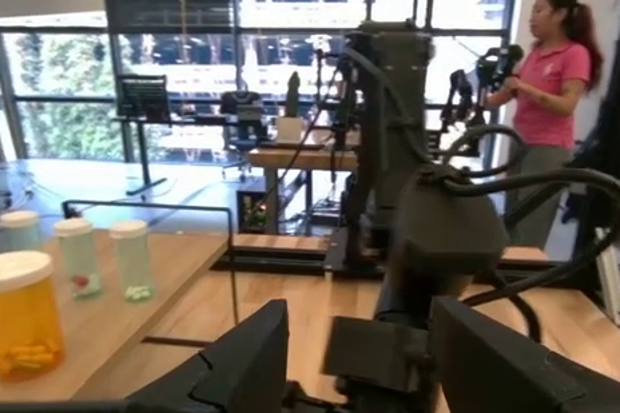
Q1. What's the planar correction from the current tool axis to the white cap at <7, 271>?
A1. Left by 0.183 m, down by 0.041 m.

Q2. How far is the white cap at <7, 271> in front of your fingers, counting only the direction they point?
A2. 0.120 m.

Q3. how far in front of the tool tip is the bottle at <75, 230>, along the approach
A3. 0.216 m.

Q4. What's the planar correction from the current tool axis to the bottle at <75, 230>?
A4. Left by 0.197 m, down by 0.049 m.

